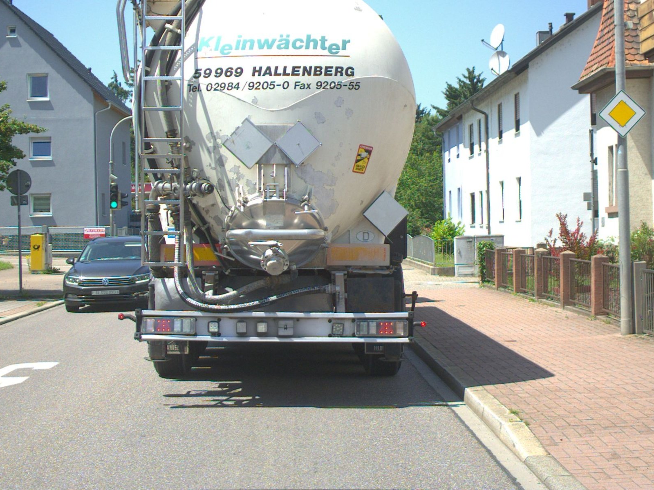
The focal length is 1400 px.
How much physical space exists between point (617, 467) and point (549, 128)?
34.3m

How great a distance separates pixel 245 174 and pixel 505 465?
3653 mm

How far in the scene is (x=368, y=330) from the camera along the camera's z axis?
11517 mm

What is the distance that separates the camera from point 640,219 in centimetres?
2762

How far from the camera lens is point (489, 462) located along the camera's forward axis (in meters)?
9.16

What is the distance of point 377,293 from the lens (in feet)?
38.7

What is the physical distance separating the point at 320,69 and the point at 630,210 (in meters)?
17.7

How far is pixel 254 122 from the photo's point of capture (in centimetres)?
1148

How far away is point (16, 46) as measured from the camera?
67321mm

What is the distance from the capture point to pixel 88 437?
10.1m

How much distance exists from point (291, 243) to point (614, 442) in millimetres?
3216

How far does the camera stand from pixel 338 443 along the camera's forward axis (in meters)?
10.0

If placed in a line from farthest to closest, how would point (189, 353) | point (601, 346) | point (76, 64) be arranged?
point (76, 64) > point (601, 346) > point (189, 353)

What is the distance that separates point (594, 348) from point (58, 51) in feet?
181

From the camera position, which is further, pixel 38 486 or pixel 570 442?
pixel 570 442

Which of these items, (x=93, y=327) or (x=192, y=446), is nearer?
(x=192, y=446)

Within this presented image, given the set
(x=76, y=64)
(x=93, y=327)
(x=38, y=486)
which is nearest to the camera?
(x=38, y=486)

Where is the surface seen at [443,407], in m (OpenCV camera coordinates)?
(1.00, 1.38, 12.03)

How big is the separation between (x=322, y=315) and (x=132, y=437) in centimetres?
235

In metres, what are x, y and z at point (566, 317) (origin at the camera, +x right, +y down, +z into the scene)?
(3.45, 1.04, 20.24)

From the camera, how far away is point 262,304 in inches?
478

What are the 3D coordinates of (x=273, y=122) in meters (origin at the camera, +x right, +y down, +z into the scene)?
(-0.44, -1.00, 11.53)

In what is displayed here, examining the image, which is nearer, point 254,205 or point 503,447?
point 503,447
